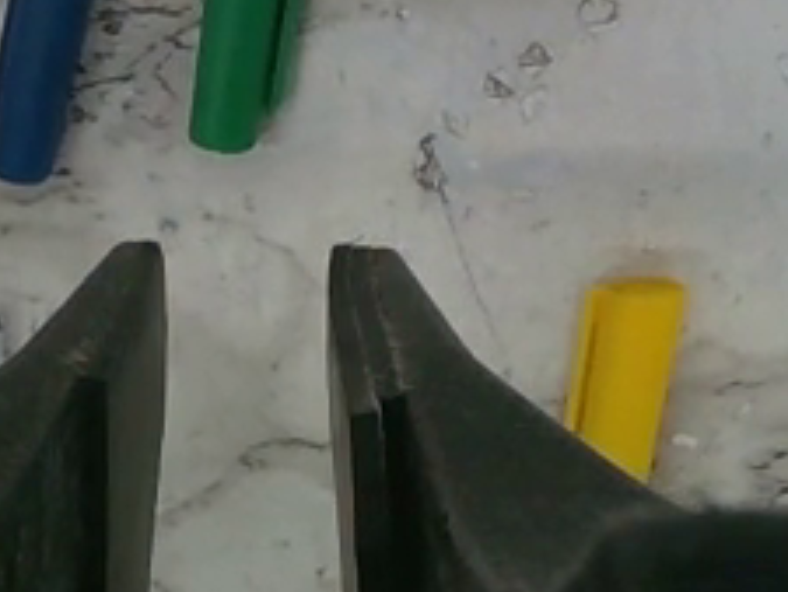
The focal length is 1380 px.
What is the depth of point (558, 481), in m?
0.083
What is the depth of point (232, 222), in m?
0.228
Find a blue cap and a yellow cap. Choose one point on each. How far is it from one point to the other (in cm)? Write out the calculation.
Blue cap: at (40, 61), depth ≈ 22.1 cm
Yellow cap: at (621, 369), depth ≈ 20.5 cm
Offset across the image ≈ 10.1 cm
Depth offset = 22.1 − 20.5 = 1.6 cm
Straight-line distance = √(offset across the image² + depth offset²) = √(10.1² + 1.6²) = 10.2 cm
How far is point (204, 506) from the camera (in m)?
0.240
